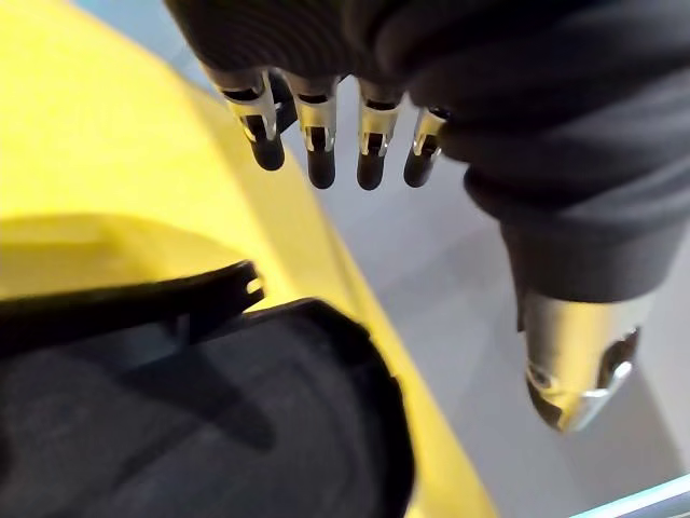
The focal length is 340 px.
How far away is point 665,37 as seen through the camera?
4.5cm

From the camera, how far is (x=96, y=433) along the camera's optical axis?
0.312ft

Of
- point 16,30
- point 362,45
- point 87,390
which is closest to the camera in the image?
point 362,45

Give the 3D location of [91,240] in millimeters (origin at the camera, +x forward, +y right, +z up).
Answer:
(129, -100, 15)

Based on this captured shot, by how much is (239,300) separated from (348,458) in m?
0.097

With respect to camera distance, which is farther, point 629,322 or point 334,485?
point 334,485

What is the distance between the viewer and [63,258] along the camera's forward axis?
11.6 centimetres

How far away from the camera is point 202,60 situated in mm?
91

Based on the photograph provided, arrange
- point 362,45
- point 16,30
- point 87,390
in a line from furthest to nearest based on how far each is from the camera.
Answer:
point 16,30 > point 87,390 > point 362,45

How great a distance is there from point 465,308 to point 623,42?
61.3cm

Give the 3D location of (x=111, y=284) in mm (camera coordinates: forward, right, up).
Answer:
(125, -89, -2)

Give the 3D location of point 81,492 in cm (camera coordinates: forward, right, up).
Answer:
(8.6, -7.0, -5.6)

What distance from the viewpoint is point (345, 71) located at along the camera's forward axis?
0.082 m

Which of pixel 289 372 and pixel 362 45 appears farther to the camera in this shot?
pixel 289 372

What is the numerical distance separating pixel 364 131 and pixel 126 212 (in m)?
0.119

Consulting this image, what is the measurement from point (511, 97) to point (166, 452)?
4.97 inches

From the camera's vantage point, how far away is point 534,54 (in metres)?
0.047

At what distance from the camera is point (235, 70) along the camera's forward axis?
90 mm

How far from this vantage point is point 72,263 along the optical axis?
0.386 ft

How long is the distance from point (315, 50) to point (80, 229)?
0.113 metres

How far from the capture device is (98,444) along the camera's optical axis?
9.4cm

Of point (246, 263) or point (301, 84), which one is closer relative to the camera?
point (301, 84)

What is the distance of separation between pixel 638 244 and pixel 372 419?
0.550 ft
